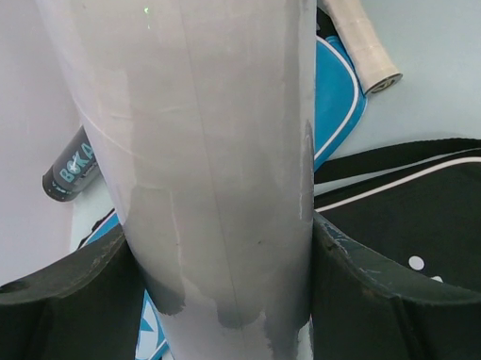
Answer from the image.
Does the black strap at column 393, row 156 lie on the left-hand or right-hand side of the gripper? right
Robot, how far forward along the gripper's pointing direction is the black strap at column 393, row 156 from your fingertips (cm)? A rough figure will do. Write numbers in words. eleven centimetres
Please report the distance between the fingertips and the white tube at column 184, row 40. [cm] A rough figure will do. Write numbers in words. nine centimetres
